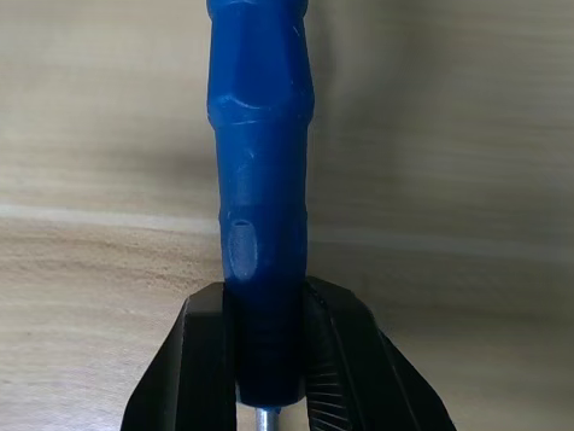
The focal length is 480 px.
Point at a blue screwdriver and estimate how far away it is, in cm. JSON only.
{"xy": [261, 179], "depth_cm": 8.8}
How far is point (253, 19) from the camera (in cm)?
8.7
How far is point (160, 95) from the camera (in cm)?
12.7
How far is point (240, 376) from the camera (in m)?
0.09
